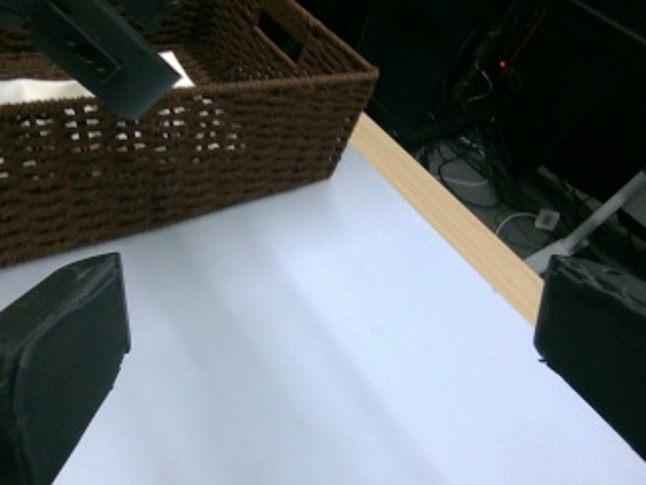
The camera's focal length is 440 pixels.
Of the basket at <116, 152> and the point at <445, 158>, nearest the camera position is the basket at <116, 152>.
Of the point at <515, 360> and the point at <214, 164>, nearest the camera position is the point at <214, 164>.
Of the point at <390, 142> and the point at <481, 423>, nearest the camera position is the point at <481, 423>.
